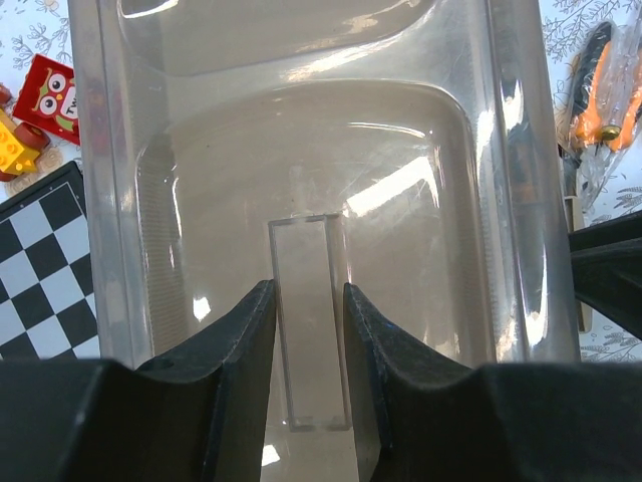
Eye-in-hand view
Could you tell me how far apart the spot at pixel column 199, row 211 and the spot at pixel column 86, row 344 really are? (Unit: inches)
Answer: About 11.3 inches apart.
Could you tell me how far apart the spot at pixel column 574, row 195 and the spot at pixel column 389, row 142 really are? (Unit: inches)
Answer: About 10.2 inches apart.
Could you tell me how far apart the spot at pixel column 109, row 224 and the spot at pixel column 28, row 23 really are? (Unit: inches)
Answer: About 15.6 inches apart.
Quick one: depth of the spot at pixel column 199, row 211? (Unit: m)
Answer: The depth is 0.163 meters.
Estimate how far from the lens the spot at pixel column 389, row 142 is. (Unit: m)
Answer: Roughly 0.158 meters.
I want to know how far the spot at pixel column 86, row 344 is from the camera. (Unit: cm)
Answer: Looks like 36.9 centimeters.
